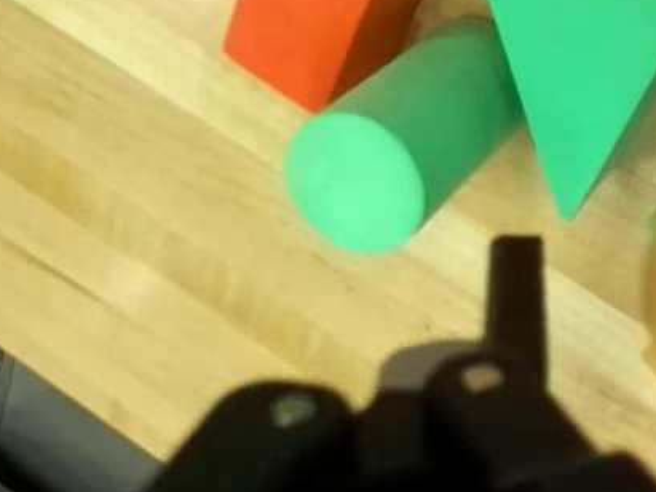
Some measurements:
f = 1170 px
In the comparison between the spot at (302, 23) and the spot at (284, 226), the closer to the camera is the spot at (302, 23).
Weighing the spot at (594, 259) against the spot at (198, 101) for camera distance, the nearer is the spot at (594, 259).
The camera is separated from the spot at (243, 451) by 111 millimeters.
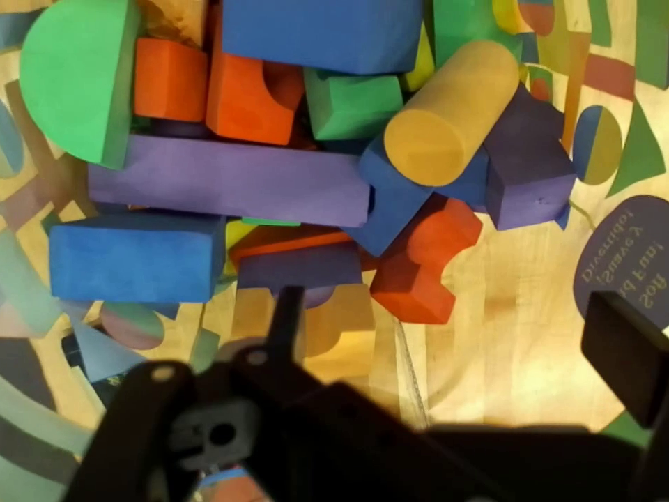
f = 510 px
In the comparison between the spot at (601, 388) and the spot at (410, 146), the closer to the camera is the spot at (410, 146).
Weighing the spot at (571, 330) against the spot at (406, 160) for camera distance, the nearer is the spot at (406, 160).
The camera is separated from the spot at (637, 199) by 207 millimeters.
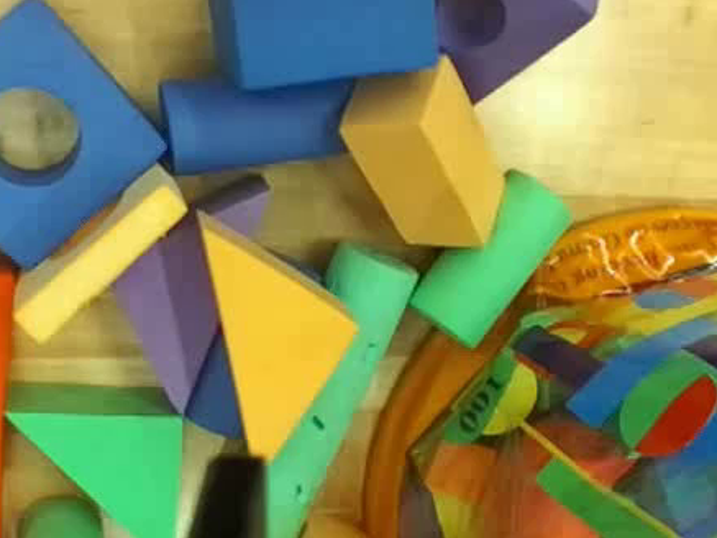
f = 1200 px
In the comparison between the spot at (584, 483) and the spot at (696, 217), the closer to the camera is the spot at (584, 483).
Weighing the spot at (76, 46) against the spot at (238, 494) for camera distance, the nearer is the spot at (238, 494).
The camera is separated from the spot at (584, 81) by 552 millimeters.
